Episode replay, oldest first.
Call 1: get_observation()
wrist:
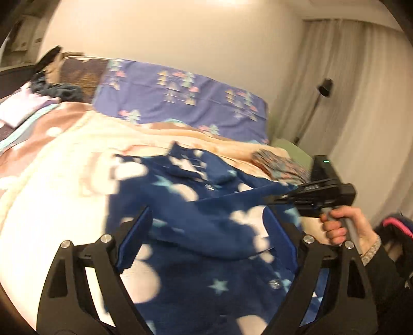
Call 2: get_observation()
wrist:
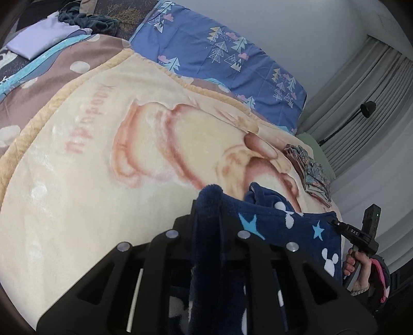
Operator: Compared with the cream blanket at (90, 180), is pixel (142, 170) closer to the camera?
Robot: No
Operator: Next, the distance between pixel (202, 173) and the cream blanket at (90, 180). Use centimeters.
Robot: 18 centimetres
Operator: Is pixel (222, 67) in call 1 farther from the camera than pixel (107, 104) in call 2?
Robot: Yes
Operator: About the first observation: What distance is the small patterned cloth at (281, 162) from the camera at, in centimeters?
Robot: 55 centimetres
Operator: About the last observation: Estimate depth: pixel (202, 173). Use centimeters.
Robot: 27 centimetres
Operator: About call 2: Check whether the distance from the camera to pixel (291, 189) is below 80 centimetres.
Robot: Yes
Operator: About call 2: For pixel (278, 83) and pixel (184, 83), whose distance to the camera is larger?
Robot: Pixel (278, 83)
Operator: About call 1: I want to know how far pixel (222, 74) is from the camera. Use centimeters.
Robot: 128 centimetres
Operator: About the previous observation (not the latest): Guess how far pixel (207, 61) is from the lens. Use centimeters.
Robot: 118 centimetres
